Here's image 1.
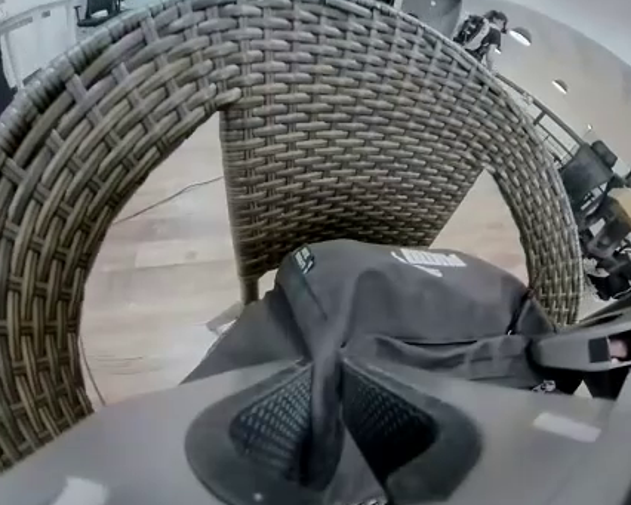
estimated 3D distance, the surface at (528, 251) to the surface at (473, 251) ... 1.035 meters
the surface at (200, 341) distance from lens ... 0.573 meters
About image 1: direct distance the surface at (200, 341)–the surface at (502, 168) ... 0.745 meters
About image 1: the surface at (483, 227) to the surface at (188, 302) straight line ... 1.661 meters
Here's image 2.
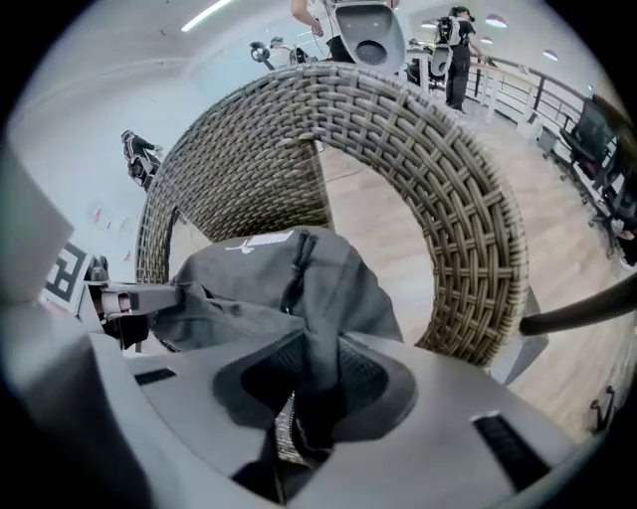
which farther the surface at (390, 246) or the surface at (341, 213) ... the surface at (341, 213)
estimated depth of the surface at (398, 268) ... 0.639 meters
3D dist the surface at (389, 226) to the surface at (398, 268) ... 0.236 meters
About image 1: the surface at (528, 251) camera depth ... 0.223 meters
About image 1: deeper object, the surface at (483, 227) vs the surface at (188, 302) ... the surface at (483, 227)
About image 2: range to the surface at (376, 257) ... 0.692 meters
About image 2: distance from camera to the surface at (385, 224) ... 0.754 meters
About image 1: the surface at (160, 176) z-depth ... 0.815 meters
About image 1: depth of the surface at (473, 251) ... 1.071 meters
